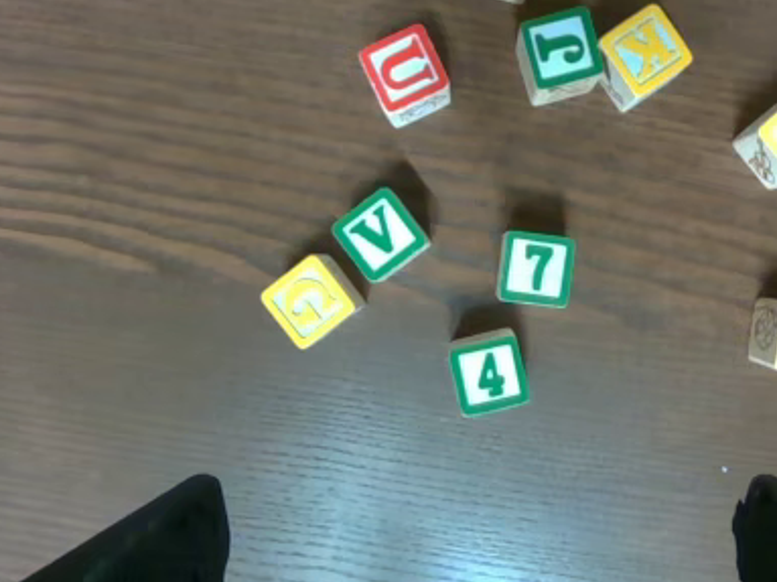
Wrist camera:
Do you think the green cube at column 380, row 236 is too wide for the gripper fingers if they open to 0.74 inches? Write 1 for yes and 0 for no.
1
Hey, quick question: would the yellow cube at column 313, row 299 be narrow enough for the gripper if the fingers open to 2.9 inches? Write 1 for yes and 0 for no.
1
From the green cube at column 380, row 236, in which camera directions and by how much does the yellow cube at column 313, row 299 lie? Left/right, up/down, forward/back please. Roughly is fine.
Left: 1 inch; down: 1 inch; forward: 0 inches
